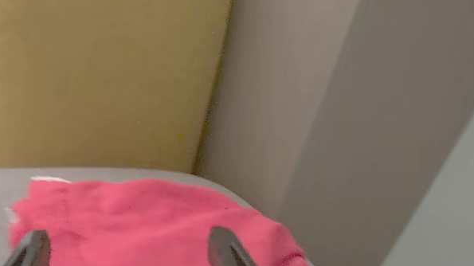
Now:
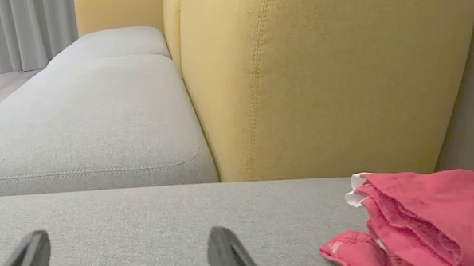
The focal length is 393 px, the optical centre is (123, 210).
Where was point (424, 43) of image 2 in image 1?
[178, 22]
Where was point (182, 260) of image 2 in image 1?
out of view
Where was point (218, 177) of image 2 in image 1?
out of view
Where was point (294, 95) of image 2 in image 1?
[39, 64]
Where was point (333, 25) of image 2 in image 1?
out of view
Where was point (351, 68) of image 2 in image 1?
[103, 40]
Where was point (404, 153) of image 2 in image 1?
[162, 142]
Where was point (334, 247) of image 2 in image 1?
out of view
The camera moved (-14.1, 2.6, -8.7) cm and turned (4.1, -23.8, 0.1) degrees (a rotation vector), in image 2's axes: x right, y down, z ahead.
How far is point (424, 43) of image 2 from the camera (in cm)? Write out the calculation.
Same point in image 1: (178, 22)
Lens distortion: too large to triangulate
Depth by eye ~ 48.7 cm
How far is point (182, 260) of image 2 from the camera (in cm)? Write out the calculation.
Same point in image 1: out of view, so can't triangulate
Depth by eye ~ 34.4 cm
